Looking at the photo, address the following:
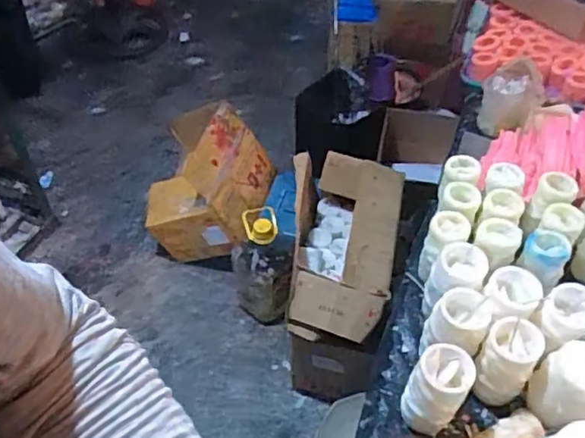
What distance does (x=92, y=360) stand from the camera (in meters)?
0.37

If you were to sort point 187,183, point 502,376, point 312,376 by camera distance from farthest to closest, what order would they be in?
point 187,183 > point 312,376 > point 502,376

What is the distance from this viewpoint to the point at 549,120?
0.98 metres

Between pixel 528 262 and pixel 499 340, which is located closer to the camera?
pixel 499 340

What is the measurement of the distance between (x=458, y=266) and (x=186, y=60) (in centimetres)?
188.3

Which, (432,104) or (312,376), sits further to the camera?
(432,104)

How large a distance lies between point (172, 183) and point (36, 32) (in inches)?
54.18

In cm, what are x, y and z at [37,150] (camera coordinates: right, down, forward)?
(-88.0, -23.7, 202.1)

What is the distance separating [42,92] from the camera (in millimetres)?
2289

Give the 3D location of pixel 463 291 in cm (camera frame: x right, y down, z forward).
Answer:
(20.3, 8.6, 70.7)

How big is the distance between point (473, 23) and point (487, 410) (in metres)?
1.81

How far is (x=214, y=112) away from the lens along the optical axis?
1.64 metres

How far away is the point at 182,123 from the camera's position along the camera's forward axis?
1784 millimetres

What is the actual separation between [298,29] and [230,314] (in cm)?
121.2

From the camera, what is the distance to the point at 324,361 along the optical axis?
131.2cm

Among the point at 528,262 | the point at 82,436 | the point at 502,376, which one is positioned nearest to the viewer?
the point at 82,436

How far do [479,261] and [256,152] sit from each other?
40.41 inches

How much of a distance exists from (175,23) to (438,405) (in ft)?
7.14

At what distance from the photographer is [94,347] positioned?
37.2 cm

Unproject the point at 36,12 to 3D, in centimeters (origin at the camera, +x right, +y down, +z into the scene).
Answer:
(-106.1, -85.8, 242.8)

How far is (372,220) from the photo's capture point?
1316 mm

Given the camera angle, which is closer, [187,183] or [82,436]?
[82,436]

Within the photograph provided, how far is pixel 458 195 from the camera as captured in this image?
2.734 ft
